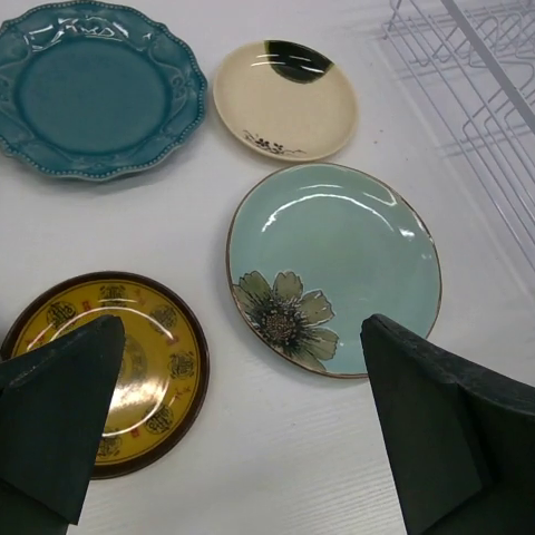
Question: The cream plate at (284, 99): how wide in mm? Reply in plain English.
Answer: I'd estimate 153 mm.

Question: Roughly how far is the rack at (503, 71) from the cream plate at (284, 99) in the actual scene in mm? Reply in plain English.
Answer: That's roughly 202 mm.

